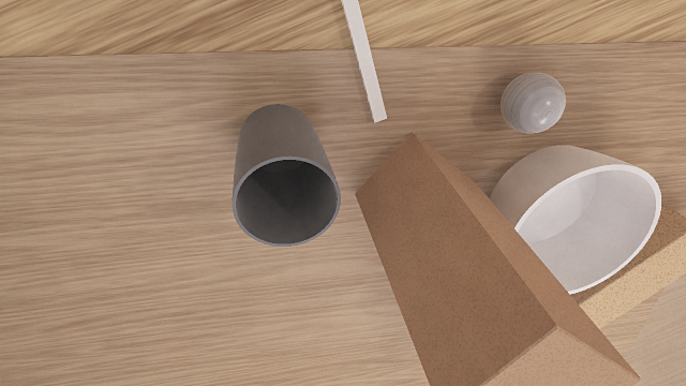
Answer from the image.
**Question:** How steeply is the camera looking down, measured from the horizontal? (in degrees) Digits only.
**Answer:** 56

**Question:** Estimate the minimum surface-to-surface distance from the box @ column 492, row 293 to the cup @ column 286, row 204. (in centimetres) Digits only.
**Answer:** 4.4

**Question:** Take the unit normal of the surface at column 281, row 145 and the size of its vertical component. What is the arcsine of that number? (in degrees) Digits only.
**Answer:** 1

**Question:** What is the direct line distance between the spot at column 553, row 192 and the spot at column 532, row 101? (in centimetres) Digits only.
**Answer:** 11.8

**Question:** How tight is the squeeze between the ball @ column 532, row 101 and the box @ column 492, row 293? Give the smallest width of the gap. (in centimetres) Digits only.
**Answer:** 4.7

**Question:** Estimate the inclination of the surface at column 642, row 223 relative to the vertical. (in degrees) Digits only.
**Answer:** 8

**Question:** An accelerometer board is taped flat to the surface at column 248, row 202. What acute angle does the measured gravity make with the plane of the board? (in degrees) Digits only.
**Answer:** 2

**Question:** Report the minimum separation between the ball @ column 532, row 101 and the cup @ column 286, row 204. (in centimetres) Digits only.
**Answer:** 12.3

